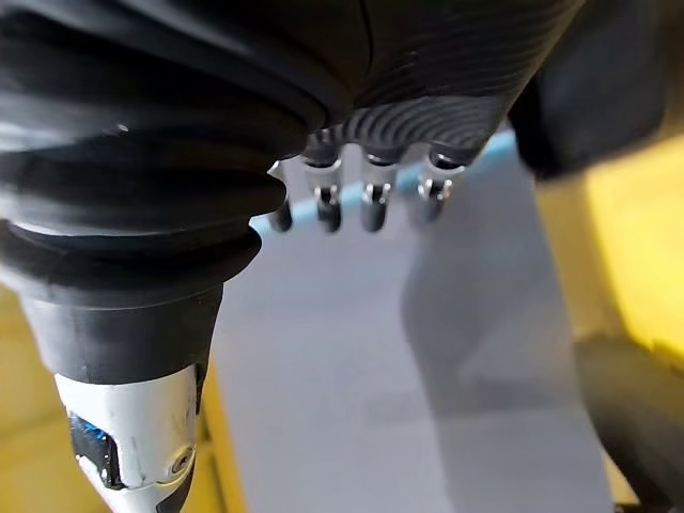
[INFO] viewer distance to the spot at (306, 110): 62 millimetres
[INFO] sensor-to-spot at (137, 133) distance: 44 millimetres
[INFO] the spot at (170, 468) depth estimate: 77 millimetres
